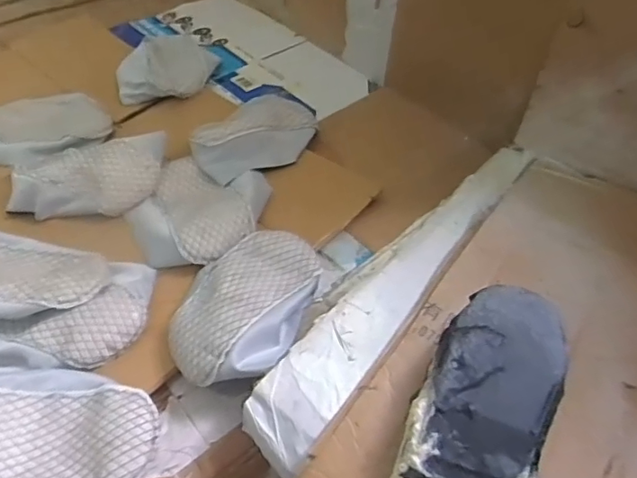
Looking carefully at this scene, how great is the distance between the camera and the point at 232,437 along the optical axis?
814 mm

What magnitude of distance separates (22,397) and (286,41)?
107.6cm

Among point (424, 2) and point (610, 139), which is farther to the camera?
point (424, 2)

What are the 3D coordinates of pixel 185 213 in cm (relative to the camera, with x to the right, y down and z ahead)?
(-24.4, -4.7, 102.5)

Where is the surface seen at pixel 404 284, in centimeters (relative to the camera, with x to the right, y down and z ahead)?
(13.9, 7.4, 87.8)

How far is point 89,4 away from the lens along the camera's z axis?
1645mm

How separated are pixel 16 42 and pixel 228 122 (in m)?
0.68

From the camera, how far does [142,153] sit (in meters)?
1.07

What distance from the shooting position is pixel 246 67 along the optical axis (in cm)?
142.7

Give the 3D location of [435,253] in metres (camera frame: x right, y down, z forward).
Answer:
(0.199, 0.024, 0.920)

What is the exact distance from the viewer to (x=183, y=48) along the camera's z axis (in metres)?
1.39

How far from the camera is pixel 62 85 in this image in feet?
4.36

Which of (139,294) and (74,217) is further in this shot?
(74,217)

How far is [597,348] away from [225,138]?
768 millimetres

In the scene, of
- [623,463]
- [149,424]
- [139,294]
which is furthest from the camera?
[139,294]

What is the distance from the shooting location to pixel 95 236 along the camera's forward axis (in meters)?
1.09

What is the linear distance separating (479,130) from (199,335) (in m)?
0.72

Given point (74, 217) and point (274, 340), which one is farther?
point (74, 217)

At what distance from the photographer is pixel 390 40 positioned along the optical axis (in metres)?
1.29

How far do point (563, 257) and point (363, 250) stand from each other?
351 millimetres

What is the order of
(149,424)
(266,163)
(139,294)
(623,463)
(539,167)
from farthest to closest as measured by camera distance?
1. (266,163)
2. (539,167)
3. (139,294)
4. (149,424)
5. (623,463)

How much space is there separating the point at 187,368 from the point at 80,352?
0.17 metres

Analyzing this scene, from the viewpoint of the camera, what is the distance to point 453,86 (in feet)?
3.86
